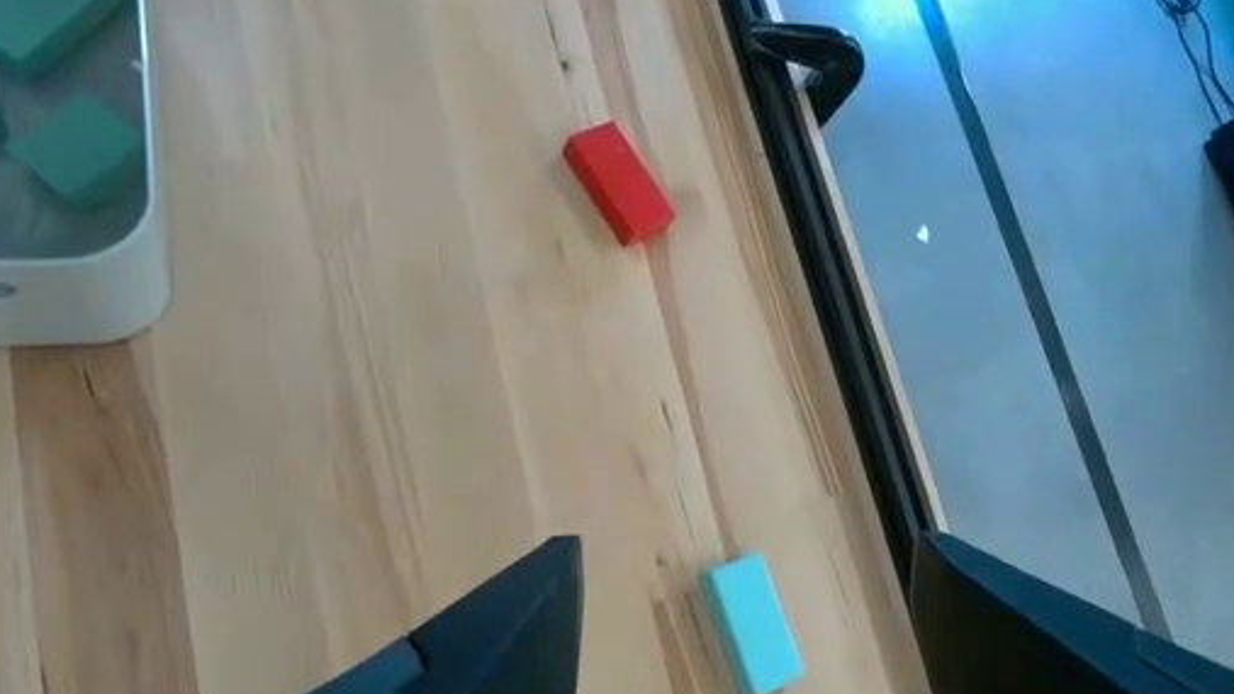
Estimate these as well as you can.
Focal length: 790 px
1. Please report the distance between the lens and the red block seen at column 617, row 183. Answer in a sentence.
The camera is separated from the red block seen at column 617, row 183 by 0.403 m.
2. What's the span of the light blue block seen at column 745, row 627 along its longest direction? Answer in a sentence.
The longest measurement of the light blue block seen at column 745, row 627 is around 0.060 m.
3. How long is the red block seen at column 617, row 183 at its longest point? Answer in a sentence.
The longest side of the red block seen at column 617, row 183 is approximately 0.067 m.
